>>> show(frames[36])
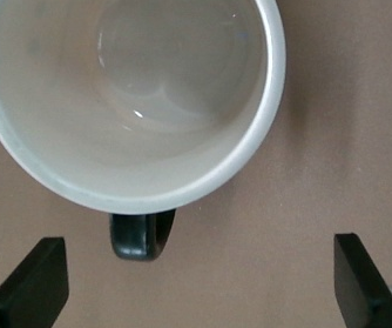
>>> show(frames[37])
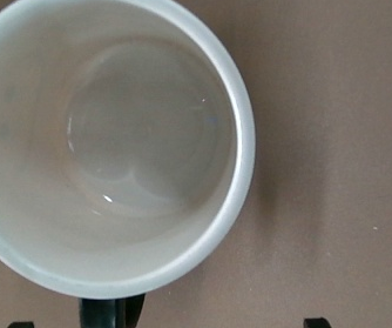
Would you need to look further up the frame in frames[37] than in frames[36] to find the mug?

no

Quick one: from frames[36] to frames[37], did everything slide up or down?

down

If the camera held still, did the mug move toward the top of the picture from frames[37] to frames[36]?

yes

